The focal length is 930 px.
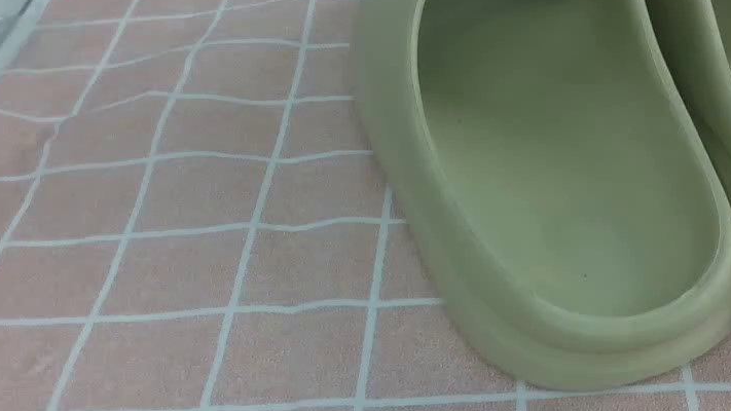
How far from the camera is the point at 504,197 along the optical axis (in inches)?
12.00

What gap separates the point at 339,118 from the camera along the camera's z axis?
39.1cm

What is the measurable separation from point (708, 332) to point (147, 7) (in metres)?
0.34

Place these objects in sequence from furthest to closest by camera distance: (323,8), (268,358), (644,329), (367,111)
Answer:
1. (323,8)
2. (367,111)
3. (268,358)
4. (644,329)

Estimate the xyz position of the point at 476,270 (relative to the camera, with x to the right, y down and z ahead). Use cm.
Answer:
(3.3, 1.9, 27.0)

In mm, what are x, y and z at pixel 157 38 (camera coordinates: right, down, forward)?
(-99, -80, 468)

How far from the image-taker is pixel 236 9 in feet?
1.56

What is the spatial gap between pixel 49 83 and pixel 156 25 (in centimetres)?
6.0

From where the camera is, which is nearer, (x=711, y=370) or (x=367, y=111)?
(x=711, y=370)

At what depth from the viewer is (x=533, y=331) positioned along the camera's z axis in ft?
0.84

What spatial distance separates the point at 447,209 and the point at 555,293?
42 millimetres

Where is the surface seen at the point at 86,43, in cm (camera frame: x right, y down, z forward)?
(-13.5, -7.9, 47.8)

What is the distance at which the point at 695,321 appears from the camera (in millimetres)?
246

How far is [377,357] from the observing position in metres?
0.29

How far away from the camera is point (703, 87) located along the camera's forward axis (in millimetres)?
297

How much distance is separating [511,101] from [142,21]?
21.9cm

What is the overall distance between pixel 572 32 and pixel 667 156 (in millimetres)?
83

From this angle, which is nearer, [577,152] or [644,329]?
[644,329]

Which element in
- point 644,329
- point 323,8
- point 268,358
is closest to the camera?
point 644,329

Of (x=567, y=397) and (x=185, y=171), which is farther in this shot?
(x=185, y=171)

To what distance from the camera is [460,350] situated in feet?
0.94

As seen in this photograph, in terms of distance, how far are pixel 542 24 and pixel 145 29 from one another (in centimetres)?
20.9

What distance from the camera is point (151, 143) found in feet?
1.32
